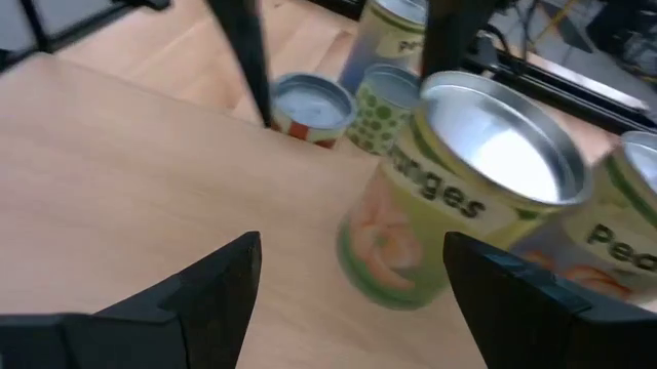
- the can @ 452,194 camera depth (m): 0.11
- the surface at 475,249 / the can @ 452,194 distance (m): 0.03
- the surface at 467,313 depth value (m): 0.09
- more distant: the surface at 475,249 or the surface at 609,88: surface at 609,88
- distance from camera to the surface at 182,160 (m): 0.19
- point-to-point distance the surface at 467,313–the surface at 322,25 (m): 0.43
